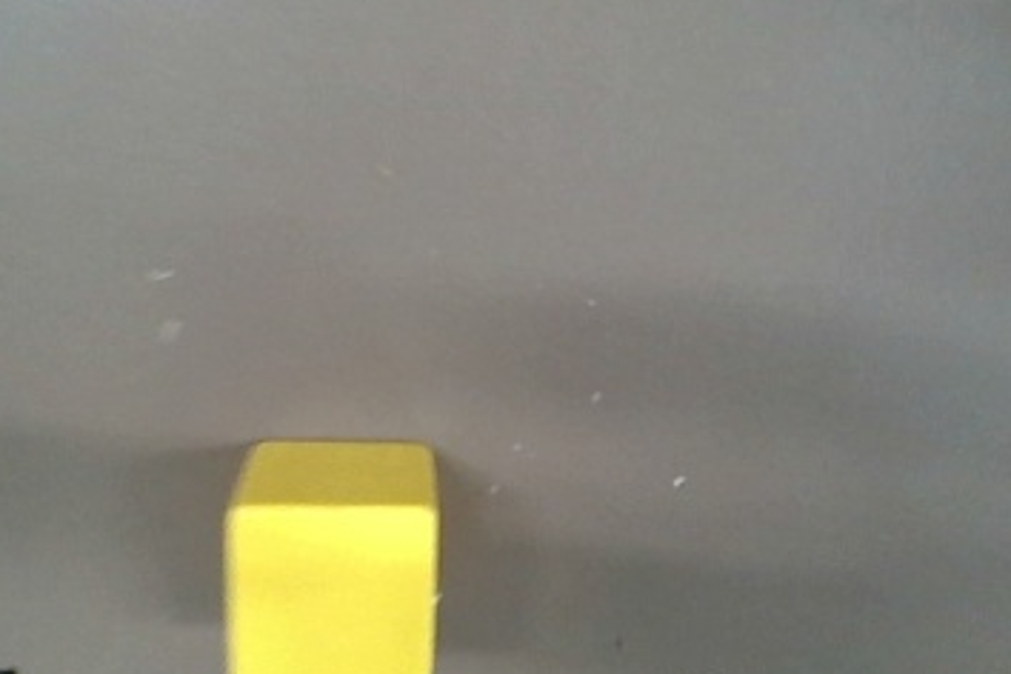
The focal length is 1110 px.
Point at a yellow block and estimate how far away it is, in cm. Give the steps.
Location: (329, 521)
Endpoints: (227, 568), (435, 568)
Apparent size = 435 − 227 = 208 px
Actual size ≈ 5.0 cm
Distance from the camera = focal length × actual size ÷ apparent size = 1110 × 5.0 ÷ 208 = 26.7 cm
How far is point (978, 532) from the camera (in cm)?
31.7
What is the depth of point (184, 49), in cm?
28.3
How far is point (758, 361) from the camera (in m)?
0.305
